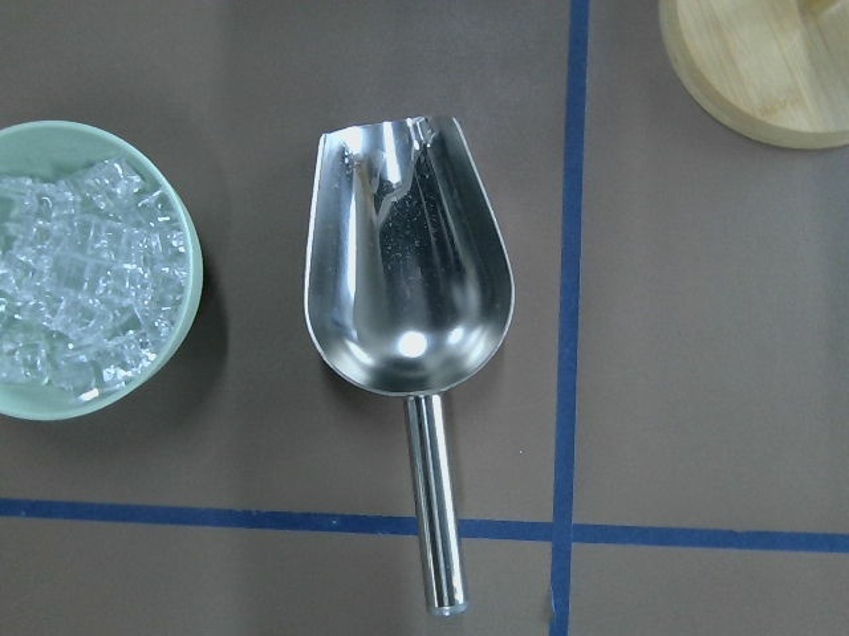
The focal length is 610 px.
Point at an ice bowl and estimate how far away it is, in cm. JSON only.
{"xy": [196, 264], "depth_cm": 28.0}
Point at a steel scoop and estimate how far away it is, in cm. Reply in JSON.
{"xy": [409, 277], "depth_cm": 29.6}
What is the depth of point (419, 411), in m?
0.277
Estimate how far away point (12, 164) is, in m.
0.289
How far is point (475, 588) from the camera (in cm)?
31.7
